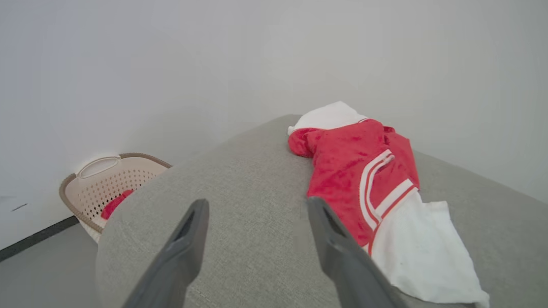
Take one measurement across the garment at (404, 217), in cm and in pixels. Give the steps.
Actual size ≈ 35.1 cm
Opposite edges: (306, 114), (489, 305)
Size in pixels = √((489 - 306)² + (305 - 114)²) = 265 px
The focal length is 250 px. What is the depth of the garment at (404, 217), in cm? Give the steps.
Distance = focal length · actual size / size in pixels = 250 · 35.1 / 265 = 33.1 cm
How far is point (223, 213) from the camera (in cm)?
28.2
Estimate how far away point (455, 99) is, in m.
0.549
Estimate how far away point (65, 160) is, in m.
0.709
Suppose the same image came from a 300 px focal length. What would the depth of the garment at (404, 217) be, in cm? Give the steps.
Distance = focal length · actual size / size in pixels = 300 · 35.1 / 265 = 39.7 cm
